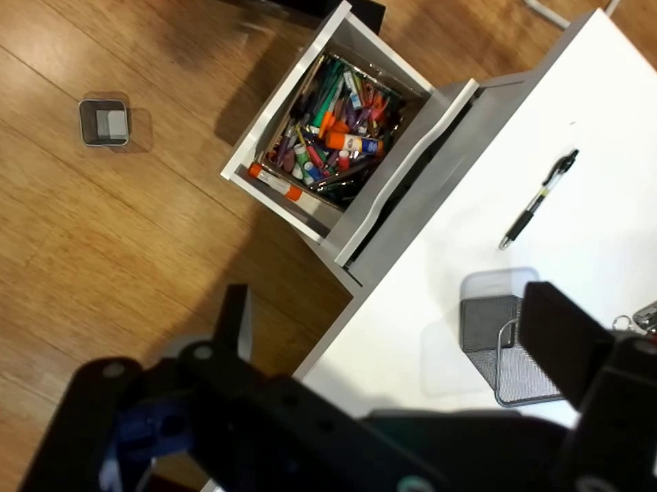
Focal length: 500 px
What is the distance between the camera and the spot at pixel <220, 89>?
1176 mm

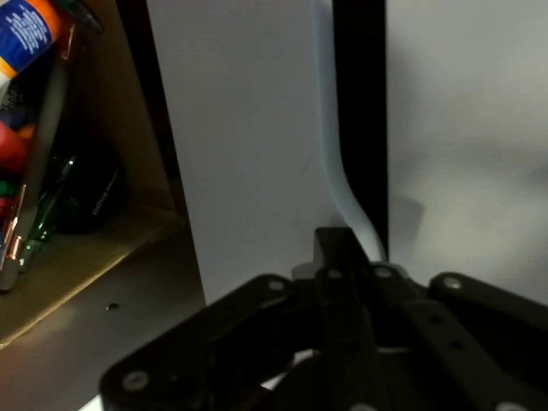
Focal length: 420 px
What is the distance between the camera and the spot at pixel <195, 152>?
182 mm

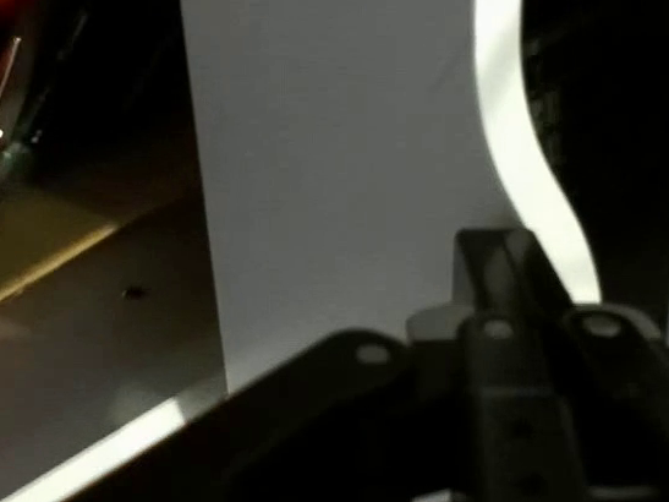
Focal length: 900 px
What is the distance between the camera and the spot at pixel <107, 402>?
260 mm

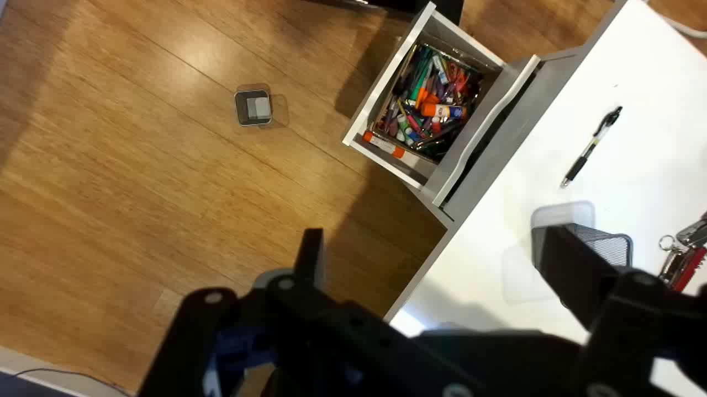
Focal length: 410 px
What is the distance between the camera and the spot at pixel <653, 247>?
655 mm

